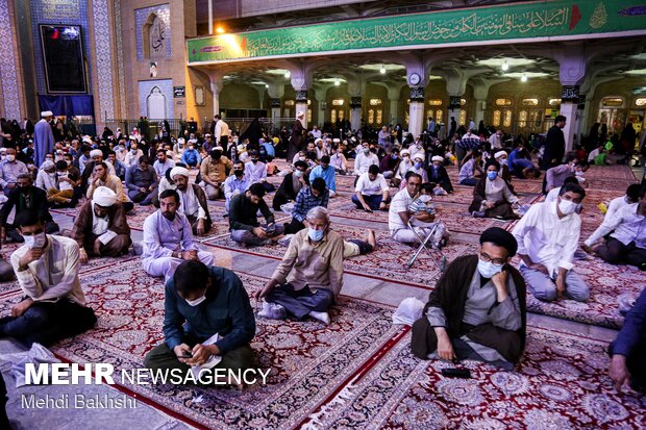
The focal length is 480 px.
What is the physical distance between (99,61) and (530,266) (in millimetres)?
17280

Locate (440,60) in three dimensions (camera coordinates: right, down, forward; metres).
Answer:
(2.98, -3.92, 12.30)

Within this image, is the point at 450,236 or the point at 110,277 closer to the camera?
the point at 110,277

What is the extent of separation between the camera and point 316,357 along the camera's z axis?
8.03ft

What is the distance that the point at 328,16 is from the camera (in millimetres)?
15562

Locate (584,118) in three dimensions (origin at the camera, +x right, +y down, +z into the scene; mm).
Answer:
(9705, -3603, 17969)

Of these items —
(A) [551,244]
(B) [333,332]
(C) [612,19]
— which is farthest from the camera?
(C) [612,19]

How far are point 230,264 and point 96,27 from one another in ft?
52.5

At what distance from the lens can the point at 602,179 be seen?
9.32m

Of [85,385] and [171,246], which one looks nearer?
[85,385]

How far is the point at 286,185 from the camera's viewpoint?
6336 millimetres

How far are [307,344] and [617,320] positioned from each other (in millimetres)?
1850

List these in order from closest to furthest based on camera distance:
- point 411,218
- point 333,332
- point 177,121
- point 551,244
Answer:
point 333,332 → point 551,244 → point 411,218 → point 177,121

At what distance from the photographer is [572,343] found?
2637 millimetres

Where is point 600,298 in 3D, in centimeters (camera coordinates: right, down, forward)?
(189, 57, 328)

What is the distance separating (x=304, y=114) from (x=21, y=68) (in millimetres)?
9100

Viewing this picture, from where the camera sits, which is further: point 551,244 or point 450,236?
point 450,236

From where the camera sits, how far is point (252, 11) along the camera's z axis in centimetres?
1557

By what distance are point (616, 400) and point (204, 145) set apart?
975 centimetres

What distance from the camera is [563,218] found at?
326 cm

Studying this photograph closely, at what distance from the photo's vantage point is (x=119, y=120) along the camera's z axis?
55.3ft

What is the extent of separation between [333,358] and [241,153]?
286 inches

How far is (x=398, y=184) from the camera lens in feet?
25.8
